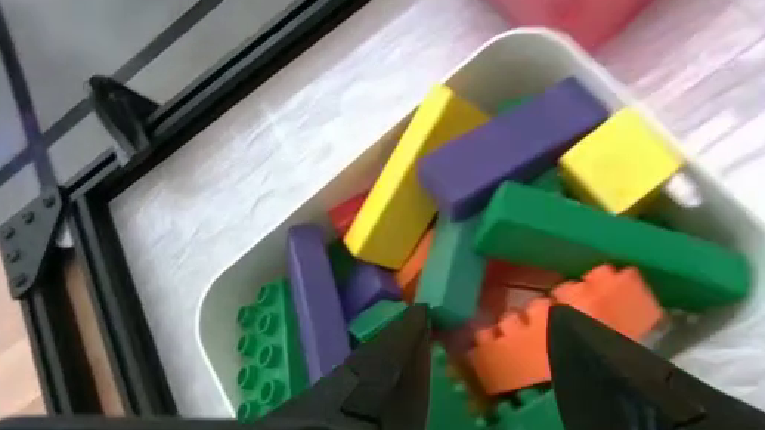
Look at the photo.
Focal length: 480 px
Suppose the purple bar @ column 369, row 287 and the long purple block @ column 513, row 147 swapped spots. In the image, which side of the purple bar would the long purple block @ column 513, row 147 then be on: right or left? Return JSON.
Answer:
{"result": "left"}
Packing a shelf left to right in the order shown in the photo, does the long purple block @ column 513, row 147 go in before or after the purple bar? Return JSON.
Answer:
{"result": "after"}
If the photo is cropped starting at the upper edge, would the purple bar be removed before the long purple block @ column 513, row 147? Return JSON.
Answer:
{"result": "no"}
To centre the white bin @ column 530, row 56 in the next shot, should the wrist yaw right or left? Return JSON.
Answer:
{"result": "right"}
